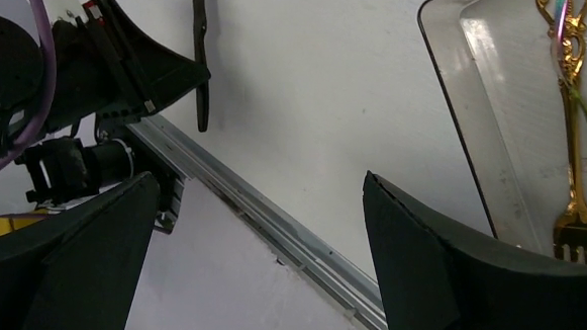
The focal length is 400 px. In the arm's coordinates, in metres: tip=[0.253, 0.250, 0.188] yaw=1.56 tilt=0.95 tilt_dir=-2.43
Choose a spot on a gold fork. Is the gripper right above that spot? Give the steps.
Gold fork: pixel (576, 231)
Going straight down, the gripper lands at: (441, 119)
Offset right in the picture ≈ 0.086 m
Offset up in the picture ≈ -0.054 m
Picture right, in the arm's axes = (cos(yaw), sin(yaw)) = (cos(1.56), sin(1.56)) = (0.011, 1.000)
Picture up, in the arm's axes = (-sin(yaw), cos(yaw)) = (-1.000, 0.011)
Move = offset right × picture right + offset up × picture up = 0.086 × (0.011, 1.000) + (-0.054) × (-1.000, 0.011) = (0.055, 0.085) m
Goal = tip + move = (0.253, 0.250) + (0.055, 0.085) = (0.308, 0.335) m
Distance to move = √(0.055² + 0.085²) = 0.101 m
Lined up (within 0.02 m)? 0.101 ≥ 0.02, so no
